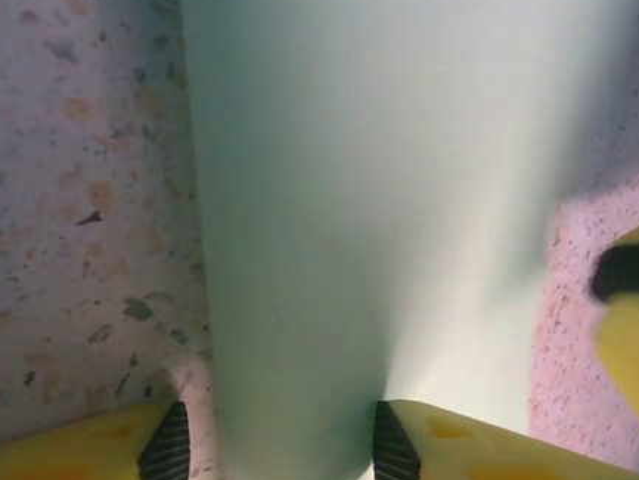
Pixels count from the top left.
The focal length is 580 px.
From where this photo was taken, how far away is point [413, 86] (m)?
Depth: 0.100 m.
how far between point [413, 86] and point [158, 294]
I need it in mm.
Around 55 mm, point to point.
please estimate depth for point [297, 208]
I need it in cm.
Close to 9.1 cm.
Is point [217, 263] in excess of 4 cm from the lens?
Yes.
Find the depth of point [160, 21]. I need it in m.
It's about 0.067 m away.
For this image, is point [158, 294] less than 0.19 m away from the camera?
Yes.
